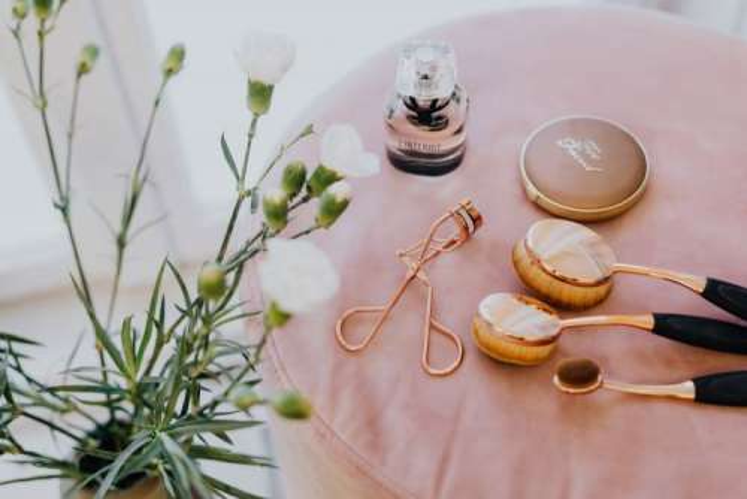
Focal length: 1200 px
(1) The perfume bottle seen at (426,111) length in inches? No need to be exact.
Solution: 3
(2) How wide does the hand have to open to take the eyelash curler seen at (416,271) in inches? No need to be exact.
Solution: 3
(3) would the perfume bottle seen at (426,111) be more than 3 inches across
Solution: No
